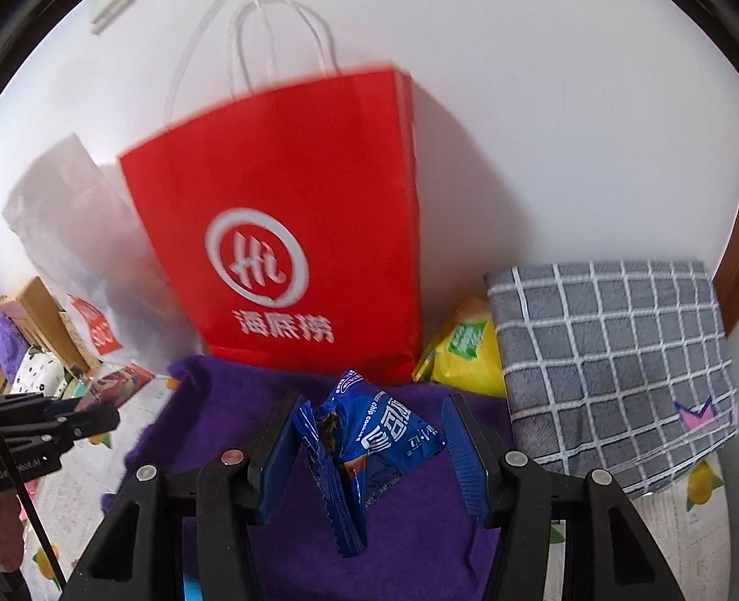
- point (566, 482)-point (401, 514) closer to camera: Point (566, 482)
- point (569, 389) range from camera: 21.4cm
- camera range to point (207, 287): 24.3cm
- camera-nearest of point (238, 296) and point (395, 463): Point (395, 463)
